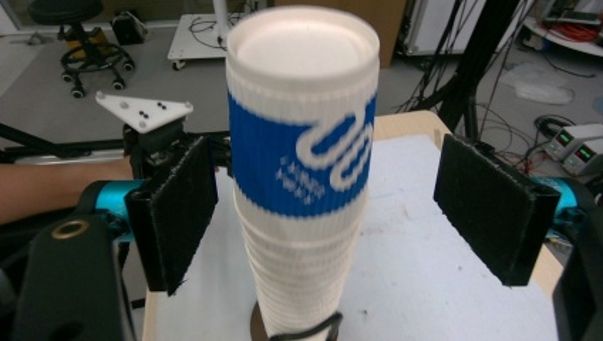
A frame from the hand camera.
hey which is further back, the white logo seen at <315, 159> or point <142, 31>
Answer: Point <142, 31> is further.
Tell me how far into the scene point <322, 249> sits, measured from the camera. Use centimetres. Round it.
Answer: Around 16 centimetres.
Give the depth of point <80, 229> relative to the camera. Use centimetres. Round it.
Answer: Somewhere near 7 centimetres.
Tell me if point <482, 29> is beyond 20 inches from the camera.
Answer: Yep
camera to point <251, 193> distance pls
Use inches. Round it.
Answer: 6 inches or so.
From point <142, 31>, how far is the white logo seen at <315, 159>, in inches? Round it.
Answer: Just about 100 inches.
